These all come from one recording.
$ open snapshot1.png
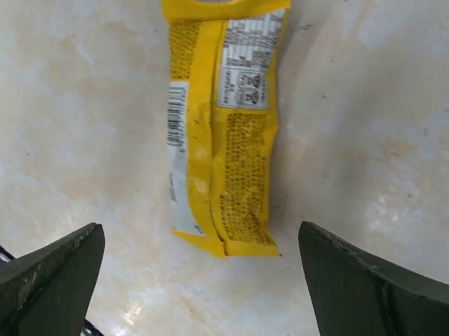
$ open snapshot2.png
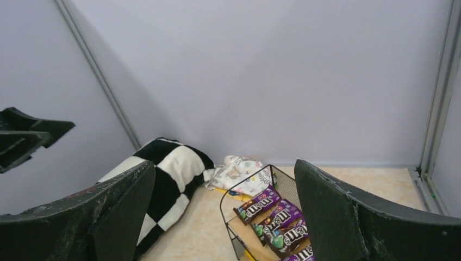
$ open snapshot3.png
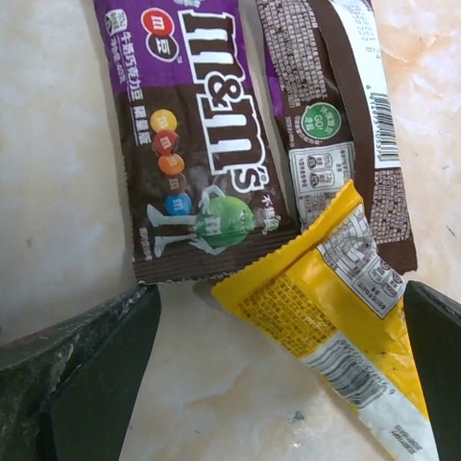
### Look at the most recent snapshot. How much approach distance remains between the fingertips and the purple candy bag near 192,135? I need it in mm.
42

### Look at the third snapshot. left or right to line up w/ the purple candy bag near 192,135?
left

